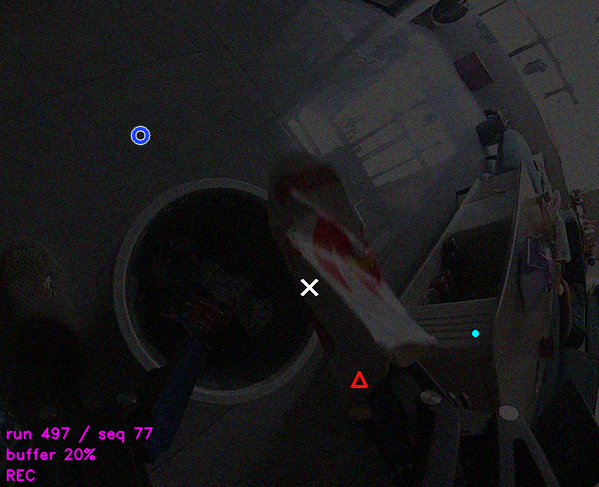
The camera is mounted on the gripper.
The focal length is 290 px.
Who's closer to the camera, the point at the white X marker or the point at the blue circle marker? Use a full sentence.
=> When the point at the white X marker and the point at the blue circle marker are compared by distance to the camera, the closer is the point at the white X marker.
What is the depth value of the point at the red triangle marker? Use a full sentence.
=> The range from the camera to the point at the red triangle marker is 8.6 centimeters.
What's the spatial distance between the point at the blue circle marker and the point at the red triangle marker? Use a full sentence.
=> A straight line from the point at the blue circle marker to the point at the red triangle marker would be 62.3 centimeters long.
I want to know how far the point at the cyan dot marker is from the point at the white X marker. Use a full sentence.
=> The distance from the point at the cyan dot marker to the point at the white X marker is 43.8 centimeters.
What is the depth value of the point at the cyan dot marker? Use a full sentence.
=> The camera's distance to the point at the cyan dot marker comes out to 40.6 centimeters.
